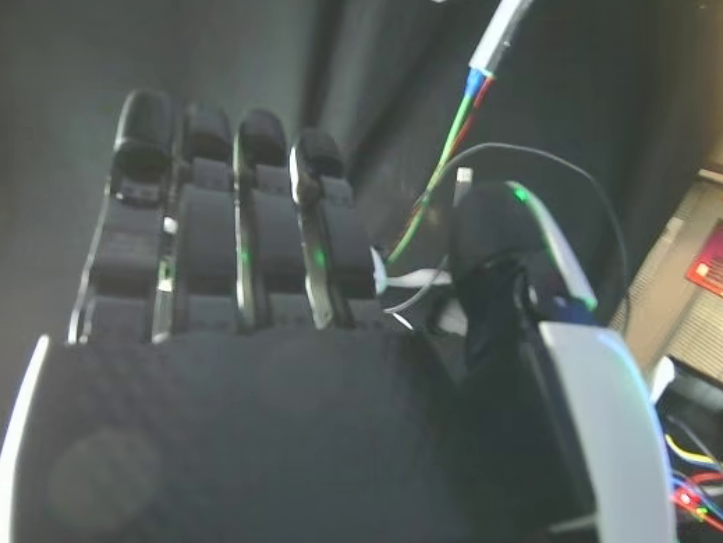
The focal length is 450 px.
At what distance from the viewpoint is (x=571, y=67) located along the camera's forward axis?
0.980 m

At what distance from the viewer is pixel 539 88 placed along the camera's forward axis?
0.979 m

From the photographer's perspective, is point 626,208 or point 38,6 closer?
point 38,6

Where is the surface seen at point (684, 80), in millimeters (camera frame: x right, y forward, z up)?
(810, 1079, 481)

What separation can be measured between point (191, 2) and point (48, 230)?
1.362 ft

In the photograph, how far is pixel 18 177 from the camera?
2.091 feet

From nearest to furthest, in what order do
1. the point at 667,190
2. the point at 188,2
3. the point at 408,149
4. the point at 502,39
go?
the point at 502,39, the point at 188,2, the point at 408,149, the point at 667,190

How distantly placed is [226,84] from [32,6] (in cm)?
27.4

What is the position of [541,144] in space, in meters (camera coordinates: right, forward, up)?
(0.423, 1.044, 0.300)

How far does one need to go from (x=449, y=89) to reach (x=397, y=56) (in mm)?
125

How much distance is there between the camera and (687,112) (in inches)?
44.36

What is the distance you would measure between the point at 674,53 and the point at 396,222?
803 millimetres

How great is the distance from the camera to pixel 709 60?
1.069m

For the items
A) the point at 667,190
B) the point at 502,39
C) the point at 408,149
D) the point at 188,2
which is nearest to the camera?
the point at 502,39

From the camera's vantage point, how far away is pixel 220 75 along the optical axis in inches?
28.01

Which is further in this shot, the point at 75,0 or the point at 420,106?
the point at 420,106

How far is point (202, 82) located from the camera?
705 millimetres

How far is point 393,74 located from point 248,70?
262 mm

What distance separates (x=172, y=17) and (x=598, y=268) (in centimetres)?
123.4

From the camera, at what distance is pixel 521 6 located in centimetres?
46.4

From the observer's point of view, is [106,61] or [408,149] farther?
[408,149]

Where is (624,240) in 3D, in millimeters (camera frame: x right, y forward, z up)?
(772, 1288, 92)

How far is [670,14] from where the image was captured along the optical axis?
99.1cm
